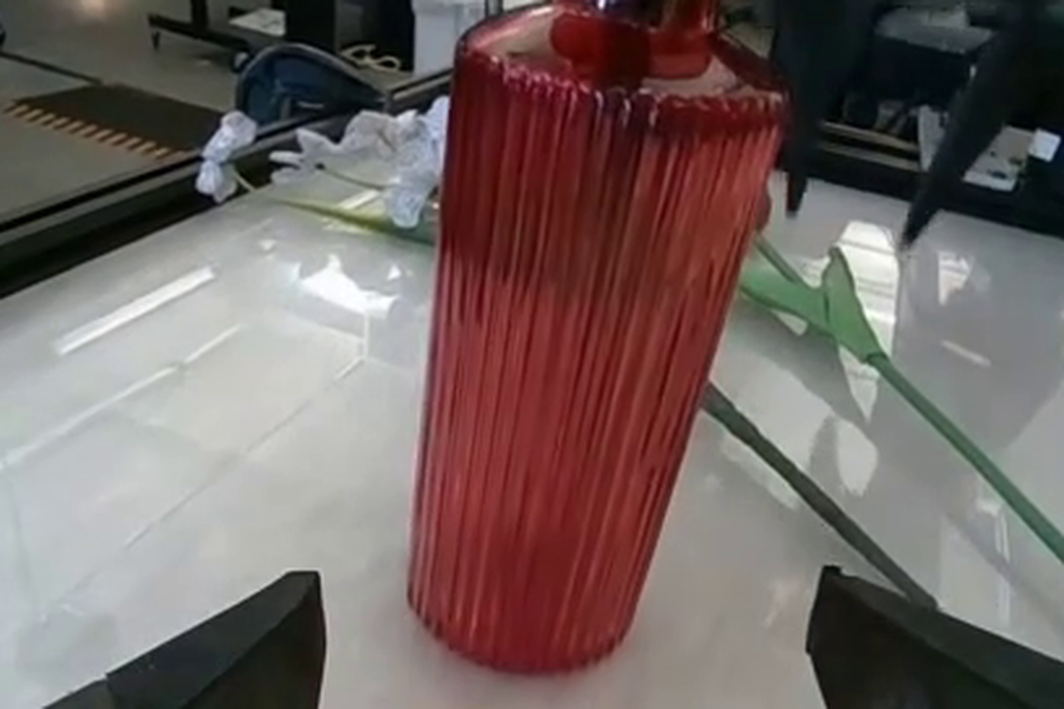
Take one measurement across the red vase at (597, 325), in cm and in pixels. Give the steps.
Real size ~ 4.7 cm
Edges: (433, 307), (718, 339)
Size in pixels = sqrt((718 - 433)**2 + (339 - 307)**2) = 287 px
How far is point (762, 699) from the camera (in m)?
0.178
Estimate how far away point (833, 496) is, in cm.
23.9
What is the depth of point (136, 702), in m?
0.070
